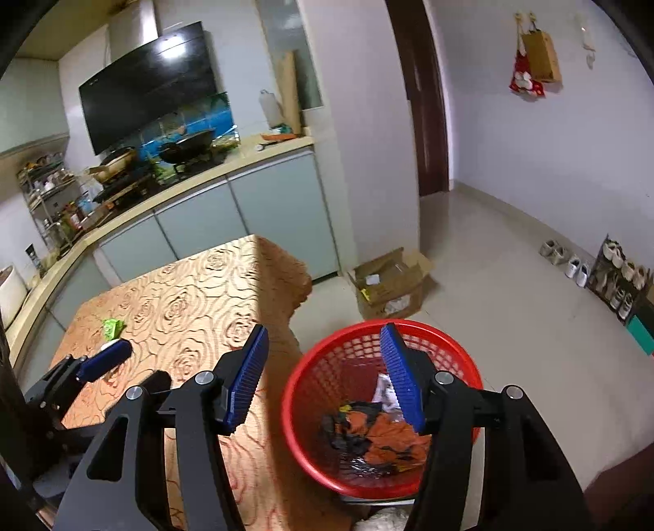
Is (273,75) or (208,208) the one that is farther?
(273,75)

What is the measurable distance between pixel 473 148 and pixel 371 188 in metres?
1.447

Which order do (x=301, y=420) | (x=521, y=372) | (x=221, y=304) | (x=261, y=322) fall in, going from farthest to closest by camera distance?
(x=521, y=372), (x=221, y=304), (x=261, y=322), (x=301, y=420)

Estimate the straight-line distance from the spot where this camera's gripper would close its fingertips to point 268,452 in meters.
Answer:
0.158

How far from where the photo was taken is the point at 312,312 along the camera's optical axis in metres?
1.253

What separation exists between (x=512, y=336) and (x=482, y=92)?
1662 mm

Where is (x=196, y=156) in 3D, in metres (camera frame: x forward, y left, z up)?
(1.055, 0.646, 0.563)

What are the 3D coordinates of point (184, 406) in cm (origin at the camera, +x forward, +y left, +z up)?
(6.1, 4.4, -4.3)

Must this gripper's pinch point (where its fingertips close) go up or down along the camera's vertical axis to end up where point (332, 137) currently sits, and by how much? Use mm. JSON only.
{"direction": "up", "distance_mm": 476}

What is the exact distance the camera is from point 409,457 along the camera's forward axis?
196 mm

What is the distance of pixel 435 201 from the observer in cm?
193.0

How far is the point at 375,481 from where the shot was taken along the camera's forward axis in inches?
8.51

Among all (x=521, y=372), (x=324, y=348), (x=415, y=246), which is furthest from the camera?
(x=415, y=246)

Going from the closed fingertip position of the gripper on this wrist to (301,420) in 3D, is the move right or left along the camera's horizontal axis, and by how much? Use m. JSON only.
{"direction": "left", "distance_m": 0.026}

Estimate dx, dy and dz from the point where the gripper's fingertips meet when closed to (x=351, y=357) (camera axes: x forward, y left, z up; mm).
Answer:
(176, -32, -77)

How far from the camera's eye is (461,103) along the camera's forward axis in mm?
1476

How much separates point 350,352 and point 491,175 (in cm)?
199.4

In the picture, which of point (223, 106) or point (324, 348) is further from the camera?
point (223, 106)

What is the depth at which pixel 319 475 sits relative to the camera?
16.4cm

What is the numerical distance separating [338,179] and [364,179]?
98 millimetres

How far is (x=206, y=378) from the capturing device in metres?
0.074

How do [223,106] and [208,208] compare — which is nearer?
[208,208]

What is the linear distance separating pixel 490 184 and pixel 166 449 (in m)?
2.268

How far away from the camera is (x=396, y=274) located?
102.7 centimetres

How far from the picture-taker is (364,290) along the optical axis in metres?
0.998

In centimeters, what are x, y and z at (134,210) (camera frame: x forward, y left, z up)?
(83.4, 82.2, 25.1)

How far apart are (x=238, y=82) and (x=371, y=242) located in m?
1.205
